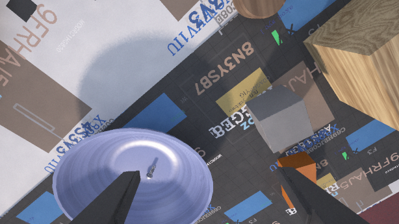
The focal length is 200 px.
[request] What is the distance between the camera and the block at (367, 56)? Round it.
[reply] 0.12 metres.
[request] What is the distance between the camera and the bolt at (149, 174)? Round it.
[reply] 0.23 metres.
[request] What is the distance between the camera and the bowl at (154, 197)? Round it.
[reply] 0.25 metres.
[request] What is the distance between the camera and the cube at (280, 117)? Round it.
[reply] 0.17 metres.
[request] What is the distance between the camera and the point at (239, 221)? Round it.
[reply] 0.30 metres.
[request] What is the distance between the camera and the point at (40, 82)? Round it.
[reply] 0.18 metres.
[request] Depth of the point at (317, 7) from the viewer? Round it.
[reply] 0.18 metres.
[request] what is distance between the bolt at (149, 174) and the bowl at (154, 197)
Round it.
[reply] 0.04 metres.
